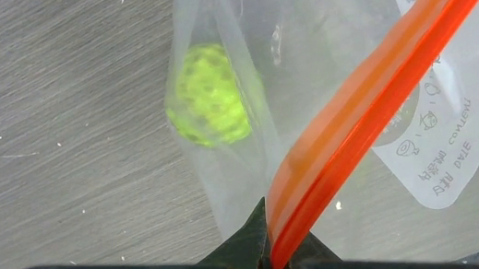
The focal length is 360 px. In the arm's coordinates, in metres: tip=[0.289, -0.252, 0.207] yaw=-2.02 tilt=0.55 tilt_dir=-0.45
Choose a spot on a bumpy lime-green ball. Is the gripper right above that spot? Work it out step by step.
Bumpy lime-green ball: at (209, 115)
Going straight down, the gripper lands at: (275, 113)
Error right in the picture ≈ -0.057 m
Error up in the picture ≈ 0.001 m
Picture right, in the arm's axes = (cos(yaw), sin(yaw)) = (cos(-2.02), sin(-2.02)) = (-0.434, -0.901)
Picture up, in the arm's axes = (-sin(yaw), cos(yaw)) = (0.901, -0.434)
Move = error right × picture right + error up × picture up = -0.057 × (-0.434, -0.901) + 0.001 × (0.901, -0.434) = (0.026, 0.051) m
Goal = tip + move = (0.289, -0.252) + (0.026, 0.051) = (0.315, -0.201) m
Distance to move = √(0.026² + 0.051²) = 0.057 m
Lined up (within 0.02 m)? 0.057 ≥ 0.02, so no
